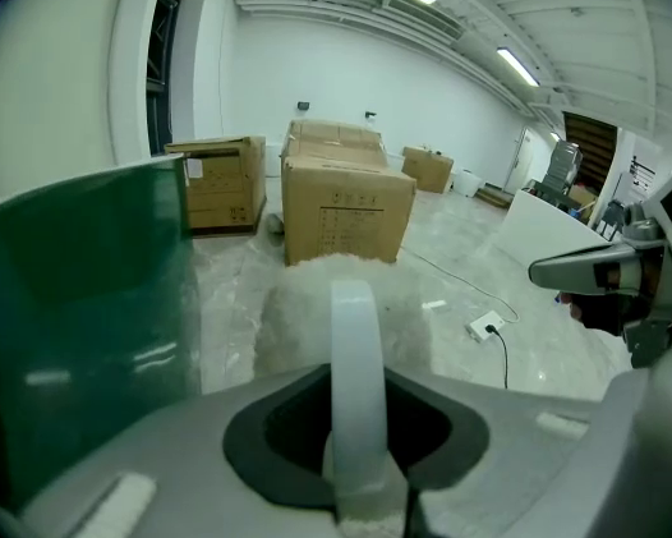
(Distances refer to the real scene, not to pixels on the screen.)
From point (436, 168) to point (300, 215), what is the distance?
115.40 inches

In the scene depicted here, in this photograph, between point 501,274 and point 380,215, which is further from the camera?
point 501,274

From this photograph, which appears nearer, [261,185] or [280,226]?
[280,226]

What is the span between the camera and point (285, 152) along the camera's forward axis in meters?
0.876

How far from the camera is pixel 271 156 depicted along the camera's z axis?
7.109 ft

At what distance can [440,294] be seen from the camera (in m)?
0.834

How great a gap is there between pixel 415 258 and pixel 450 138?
11.761 feet

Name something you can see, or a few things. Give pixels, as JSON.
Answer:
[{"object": "handle", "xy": [355, 350]}]

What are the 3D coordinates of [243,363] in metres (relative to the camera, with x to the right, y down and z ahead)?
(-0.271, 0.273, 0.503)

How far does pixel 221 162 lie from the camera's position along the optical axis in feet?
2.619

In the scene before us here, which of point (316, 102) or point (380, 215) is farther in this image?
point (316, 102)

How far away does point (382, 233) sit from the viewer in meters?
0.853

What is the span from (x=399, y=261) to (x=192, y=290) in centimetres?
93.5

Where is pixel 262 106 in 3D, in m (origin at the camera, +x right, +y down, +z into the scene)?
(-1.040, -2.231, 2.134)

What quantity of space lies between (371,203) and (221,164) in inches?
29.11

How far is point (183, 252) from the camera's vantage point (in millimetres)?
440

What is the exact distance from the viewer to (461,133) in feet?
9.623

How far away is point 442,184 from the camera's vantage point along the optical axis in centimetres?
284.1
